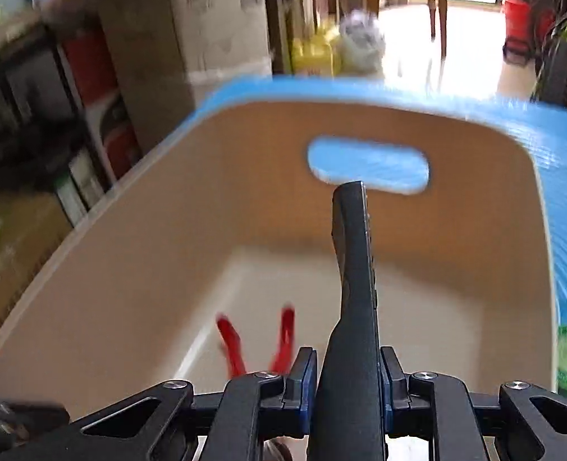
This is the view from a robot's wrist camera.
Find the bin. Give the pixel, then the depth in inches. (540, 216), 6 inches
